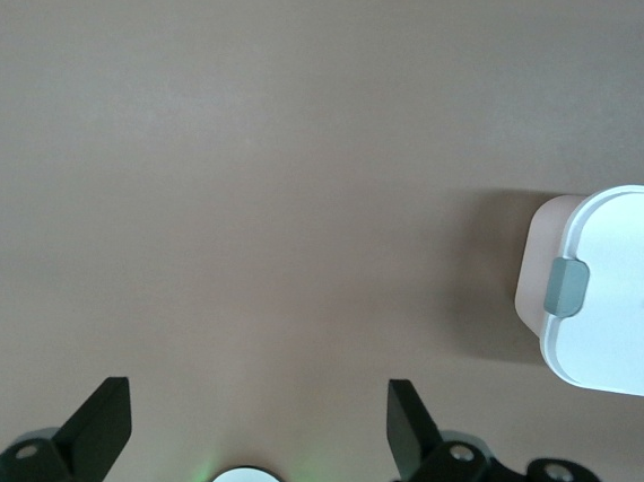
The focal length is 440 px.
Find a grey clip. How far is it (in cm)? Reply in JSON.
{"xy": [567, 287], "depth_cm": 47.7}
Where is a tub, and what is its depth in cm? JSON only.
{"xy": [600, 300], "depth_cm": 48.6}
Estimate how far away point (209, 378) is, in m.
0.687
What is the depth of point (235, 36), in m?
0.602
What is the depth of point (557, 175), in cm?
61.1
